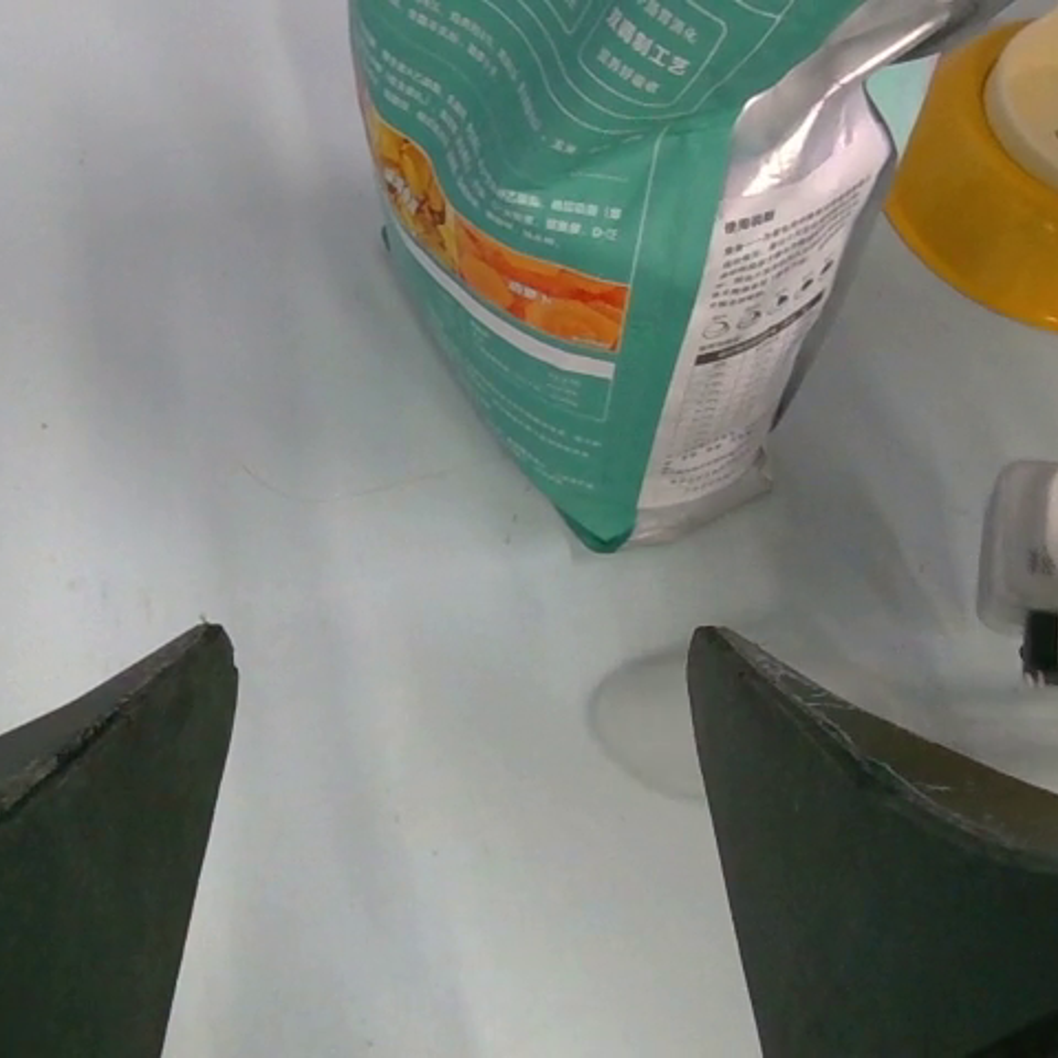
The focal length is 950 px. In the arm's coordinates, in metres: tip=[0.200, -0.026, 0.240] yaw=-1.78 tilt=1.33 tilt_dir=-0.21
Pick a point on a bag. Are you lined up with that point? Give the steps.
Bag: pixel (631, 197)
Where the gripper would land if lowered vertically: (444, 842)
Error right in the picture ≈ 0.048 m
Error up in the picture ≈ 0.141 m
Picture right, in the arm's axes = (cos(yaw), sin(yaw)) = (cos(-1.78), sin(-1.78)) = (-0.208, -0.978)
Picture up, in the arm's axes = (-sin(yaw), cos(yaw)) = (0.978, -0.208)
Move = error right · picture right + error up · picture up = 0.048 · (-0.208, -0.978) + 0.141 · (0.978, -0.208) = (0.128, -0.076) m
Goal = tip + move = (0.200, -0.026) + (0.128, -0.076) = (0.328, -0.102) m
Length of the move = √(0.128² + (-0.076)²) = 0.149 m
Lined up (within 0.02 m)? 0.149 ≥ 0.02, so no
